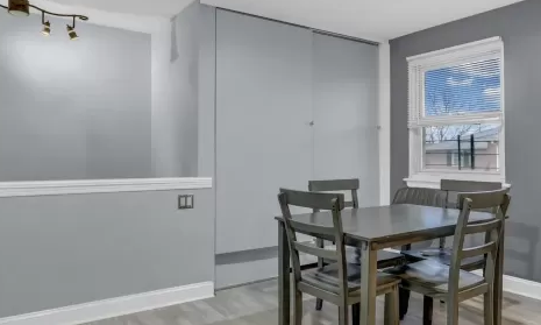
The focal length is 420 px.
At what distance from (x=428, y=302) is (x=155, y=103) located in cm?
320

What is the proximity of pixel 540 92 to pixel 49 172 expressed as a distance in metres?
4.33

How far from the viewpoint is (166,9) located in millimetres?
3752

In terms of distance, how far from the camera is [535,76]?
329 centimetres

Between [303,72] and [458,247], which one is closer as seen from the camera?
[458,247]

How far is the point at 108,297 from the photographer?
3121 millimetres

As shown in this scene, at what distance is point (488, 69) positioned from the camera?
3.70 meters

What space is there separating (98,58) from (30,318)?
244 centimetres

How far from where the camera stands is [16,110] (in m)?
3.79

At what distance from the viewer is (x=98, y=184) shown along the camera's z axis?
10.1ft

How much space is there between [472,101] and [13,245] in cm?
389

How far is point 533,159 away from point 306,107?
6.60 ft

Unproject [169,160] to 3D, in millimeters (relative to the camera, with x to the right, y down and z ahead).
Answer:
(-977, -25, 4107)

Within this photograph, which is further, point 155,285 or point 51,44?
point 51,44

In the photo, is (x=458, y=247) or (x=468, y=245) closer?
(x=458, y=247)

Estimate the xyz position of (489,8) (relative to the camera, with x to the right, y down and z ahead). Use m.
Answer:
(1.93, -1.36, 3.56)

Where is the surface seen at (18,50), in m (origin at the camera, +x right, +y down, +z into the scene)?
(-2.24, -1.00, 3.80)

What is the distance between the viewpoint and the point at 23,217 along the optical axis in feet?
9.32

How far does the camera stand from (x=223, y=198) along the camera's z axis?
363cm

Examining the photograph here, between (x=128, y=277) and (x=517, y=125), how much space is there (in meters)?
3.38

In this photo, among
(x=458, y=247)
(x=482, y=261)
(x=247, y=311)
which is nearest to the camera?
(x=458, y=247)

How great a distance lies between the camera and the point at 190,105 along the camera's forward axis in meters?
3.65

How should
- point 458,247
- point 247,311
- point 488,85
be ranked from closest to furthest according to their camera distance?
point 458,247 → point 247,311 → point 488,85
